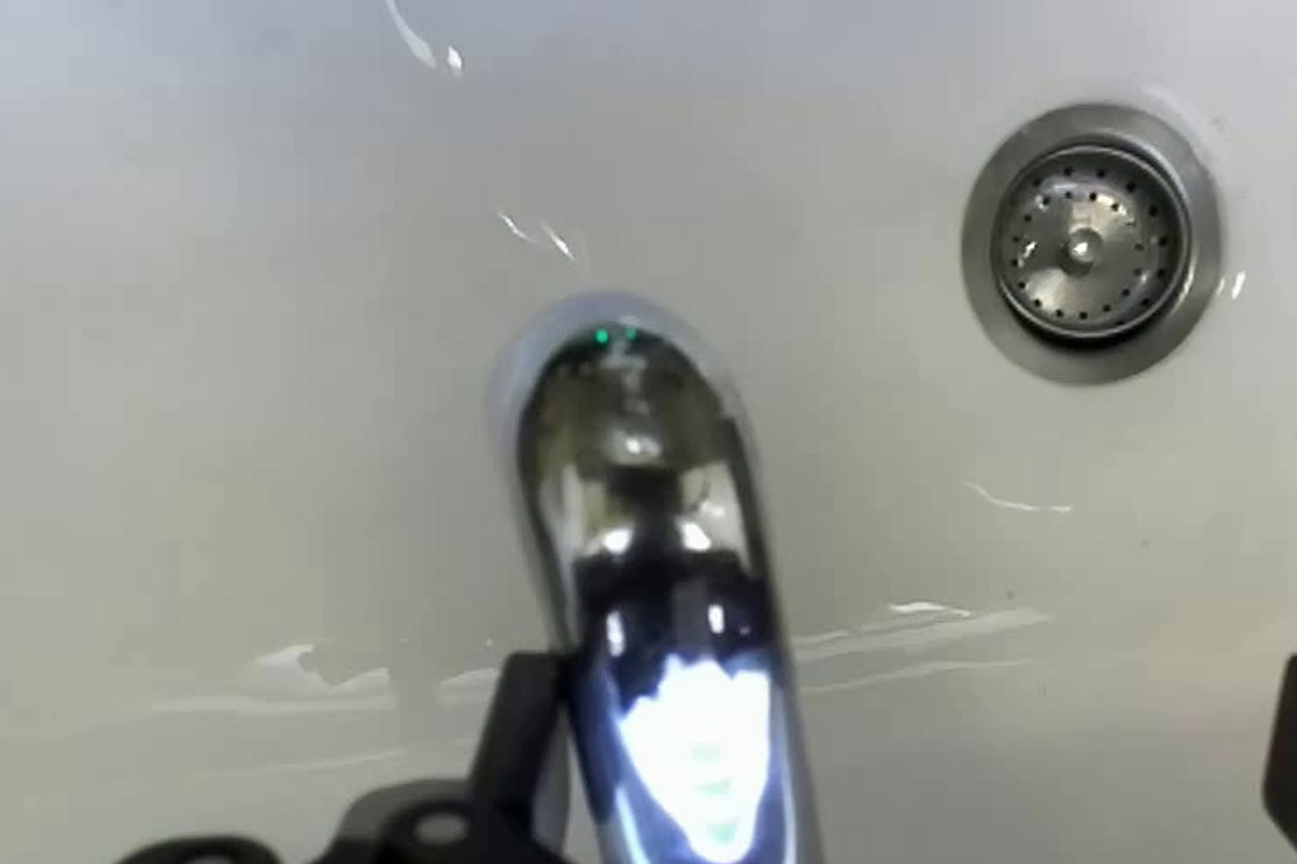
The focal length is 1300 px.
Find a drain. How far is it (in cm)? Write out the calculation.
Pixel: (1093, 258)
Endpoints: (1091, 105), (1091, 382)
Apparent span = 382 - 105 = 277 px
True span ≈ 10.9 cm
Depth = focal length · true span / apparent span = 1300 · 10.9 / 277 = 51.2 cm
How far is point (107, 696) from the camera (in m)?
0.493
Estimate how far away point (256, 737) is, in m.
0.502
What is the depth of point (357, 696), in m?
0.505
